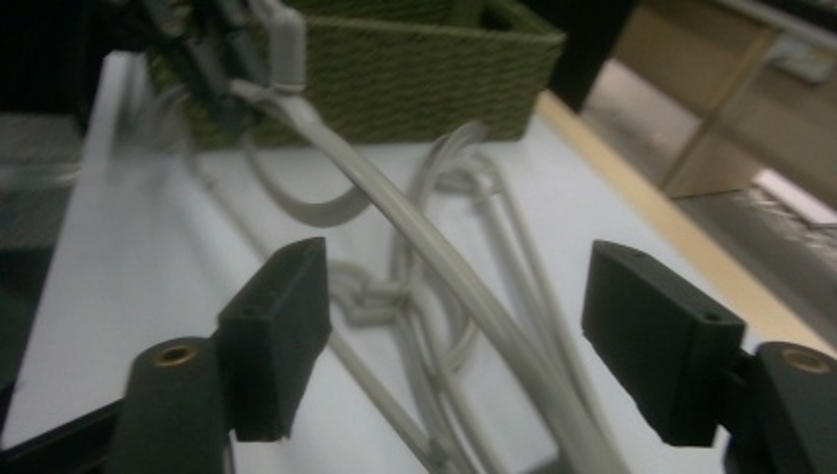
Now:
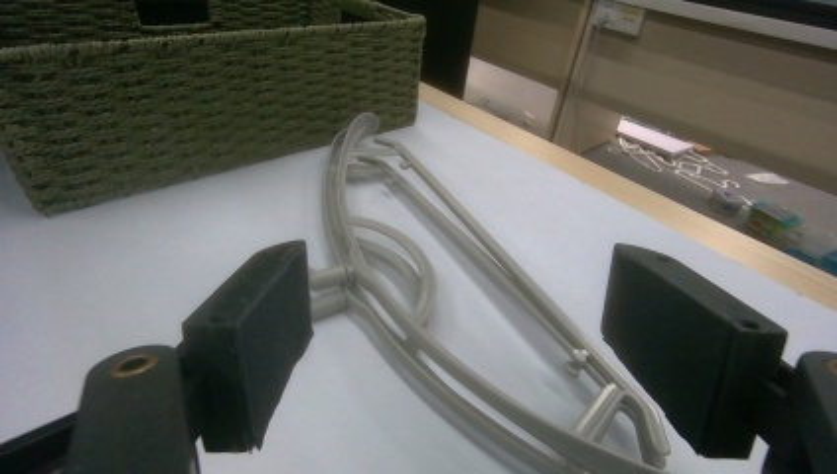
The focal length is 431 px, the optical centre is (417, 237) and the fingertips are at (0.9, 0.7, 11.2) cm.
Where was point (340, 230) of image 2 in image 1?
[409, 241]
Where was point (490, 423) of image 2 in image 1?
out of view
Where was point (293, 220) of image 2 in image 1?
[370, 215]
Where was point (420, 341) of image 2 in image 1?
[444, 384]
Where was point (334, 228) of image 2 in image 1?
[405, 237]
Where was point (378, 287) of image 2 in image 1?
[425, 313]
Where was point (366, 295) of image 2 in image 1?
[413, 317]
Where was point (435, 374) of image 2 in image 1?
[448, 419]
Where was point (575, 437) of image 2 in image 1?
out of view
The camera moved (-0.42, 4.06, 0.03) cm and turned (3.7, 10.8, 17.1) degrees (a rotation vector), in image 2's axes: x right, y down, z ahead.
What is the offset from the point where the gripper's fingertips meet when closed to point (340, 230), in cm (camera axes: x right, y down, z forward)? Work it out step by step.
In image 1: (409, 241)
Lens distortion: small
With the camera's turn undone = (409, 241) rotated by (-3.7, -10.8, -17.1) degrees = (333, 283)
Disparity in y = 283 - 230 = 53 px
Pixels from centre = 283 - 237 = 46 px
Depth = (focal length * move down - pixels from centre * move ahead) / disparity = (431 * 4.06 - 46 * 0.03) / 53 = (1749.86 - 1.38) / 53 = 1748.48 / 53 = 33.0 cm
Right of the camera = (x - centre x) * depth / focal length = (340 - 417) * 33.0 / 431 = -5.9 cm
Down from the camera = (y - centre y) * depth / focal length = (230 - 237) * 33.0 / 431 = -0.5 cm
From the fingertips = (right, down, depth) - fingertips = (-5.9, -0.5, 33.0) - (0.9, 0.7, 11.2) = (-6.8, -1.2, 21.8) cm
Is that point where the fingertips would close? no
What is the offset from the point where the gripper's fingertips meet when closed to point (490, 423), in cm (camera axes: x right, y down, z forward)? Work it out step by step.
In image 1: out of view, so can't triangulate
Estimated depth ~ 21.8 cm
Right of the camera = (x - centre x) * depth / focal length = (490 - 417) * 21.8 / 431 = 3.7 cm
Down from the camera = (y - centre y) * depth / focal length = (423 - 237) * 21.8 / 431 = 9.4 cm
From the fingertips = (right, down, depth) - fingertips = (3.7, 9.4, 21.8) - (0.9, 0.7, 11.2) = (2.8, 8.7, 10.6) cm
Is that point where the fingertips would close? no
